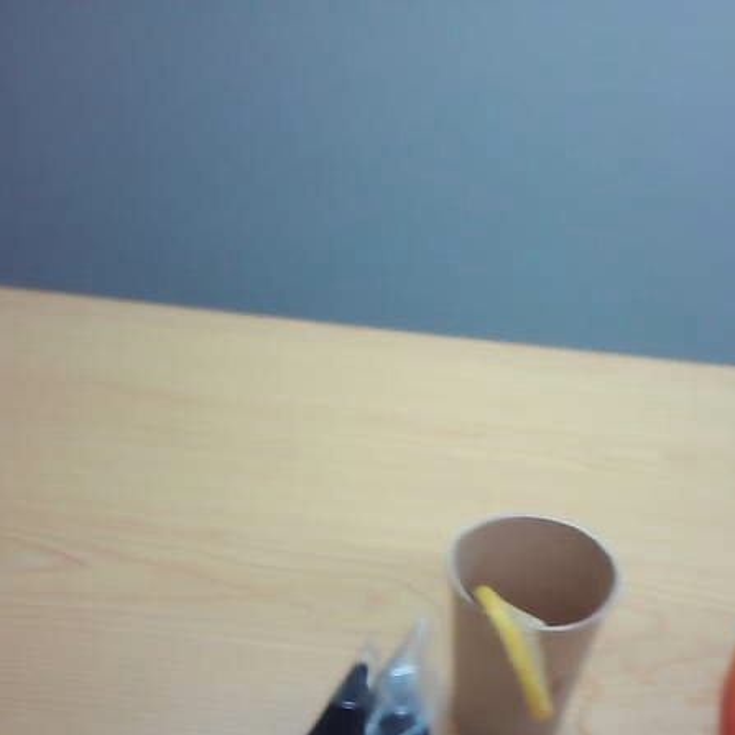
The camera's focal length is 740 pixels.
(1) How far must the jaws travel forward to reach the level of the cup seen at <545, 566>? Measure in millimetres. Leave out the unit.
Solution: 212
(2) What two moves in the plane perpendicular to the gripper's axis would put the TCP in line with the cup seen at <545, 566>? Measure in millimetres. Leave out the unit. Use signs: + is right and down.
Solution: (+54, +168)
